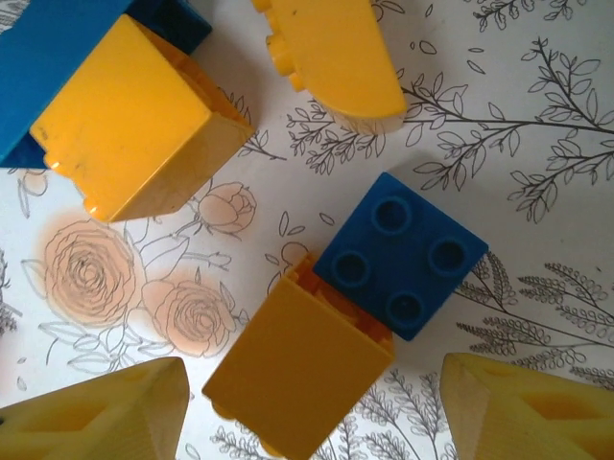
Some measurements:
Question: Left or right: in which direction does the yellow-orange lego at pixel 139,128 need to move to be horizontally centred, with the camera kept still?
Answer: right

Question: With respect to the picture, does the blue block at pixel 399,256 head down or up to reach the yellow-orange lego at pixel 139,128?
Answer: up

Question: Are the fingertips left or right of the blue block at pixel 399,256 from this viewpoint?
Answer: left

